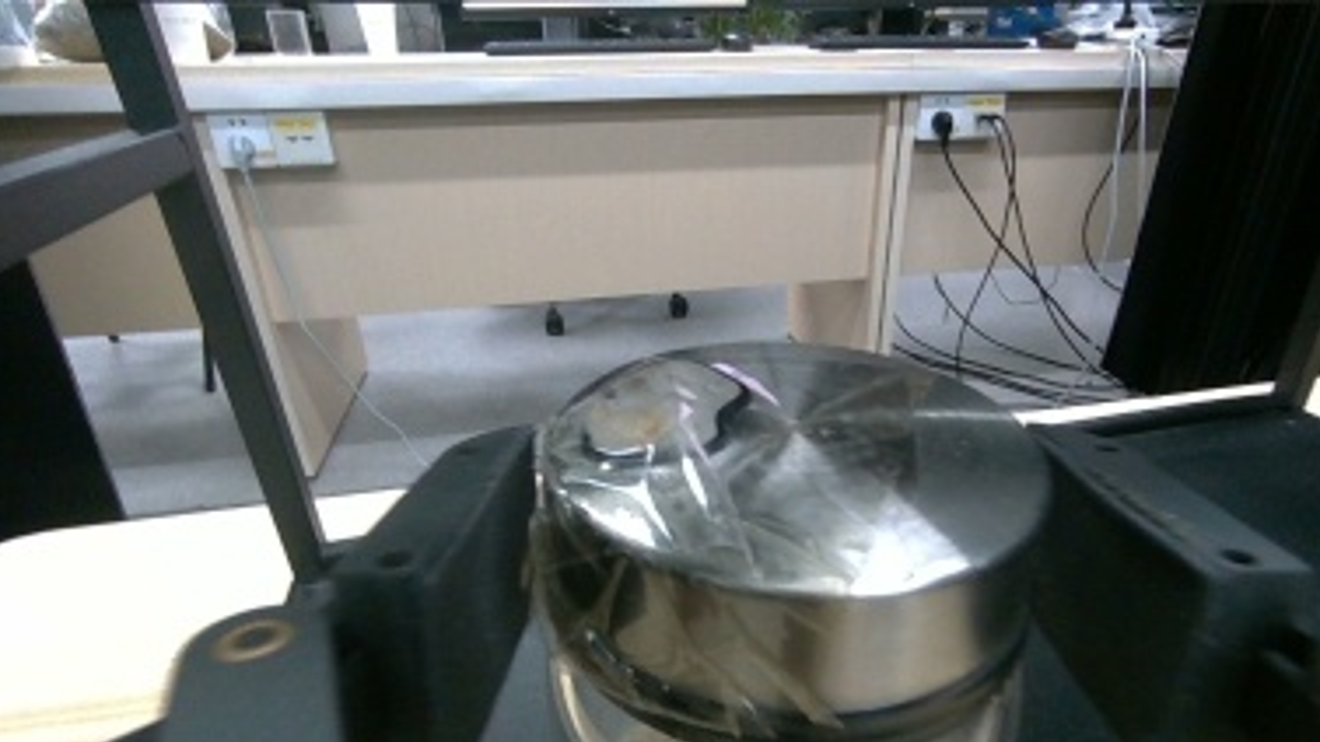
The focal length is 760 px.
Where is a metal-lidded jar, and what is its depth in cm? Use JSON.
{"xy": [793, 491], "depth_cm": 6.3}
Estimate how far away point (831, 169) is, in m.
1.434
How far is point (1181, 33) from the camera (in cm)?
141.3
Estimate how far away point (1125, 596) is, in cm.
7.4
